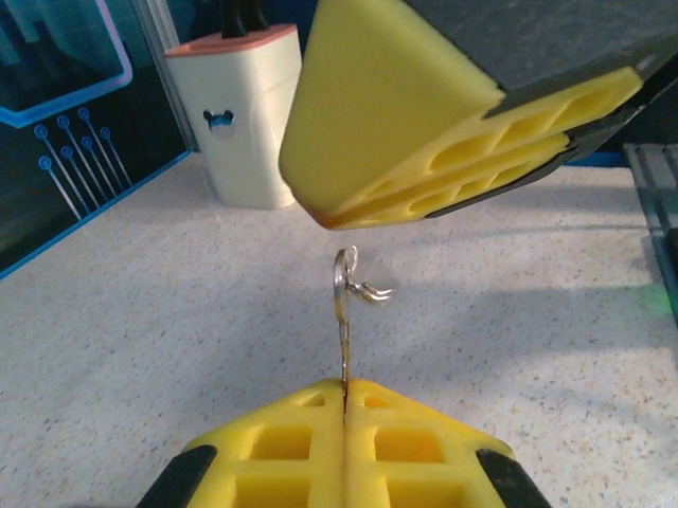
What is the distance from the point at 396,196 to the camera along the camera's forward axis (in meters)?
0.081

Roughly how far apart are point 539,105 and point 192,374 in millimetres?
344

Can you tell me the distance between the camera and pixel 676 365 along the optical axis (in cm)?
28.8

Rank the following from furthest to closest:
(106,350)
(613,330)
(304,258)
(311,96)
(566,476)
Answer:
(304,258) → (106,350) → (613,330) → (566,476) → (311,96)

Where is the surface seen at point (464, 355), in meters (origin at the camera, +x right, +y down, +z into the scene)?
(0.098, 0.079, 0.322)

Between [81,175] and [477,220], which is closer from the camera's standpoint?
[477,220]

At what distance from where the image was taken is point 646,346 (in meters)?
0.303

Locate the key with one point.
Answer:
[344, 329]

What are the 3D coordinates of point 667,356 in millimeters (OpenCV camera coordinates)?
(238, 74, 295)

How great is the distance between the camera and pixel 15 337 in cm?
41.5

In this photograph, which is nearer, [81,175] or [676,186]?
[676,186]

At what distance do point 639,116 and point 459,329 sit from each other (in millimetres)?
422

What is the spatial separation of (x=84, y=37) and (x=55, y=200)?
0.250 metres

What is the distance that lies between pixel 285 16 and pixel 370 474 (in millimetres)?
703

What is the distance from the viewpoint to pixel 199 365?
351mm

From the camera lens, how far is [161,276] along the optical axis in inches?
18.28

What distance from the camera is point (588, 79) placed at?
6.0 centimetres

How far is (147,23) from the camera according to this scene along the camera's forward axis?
692mm
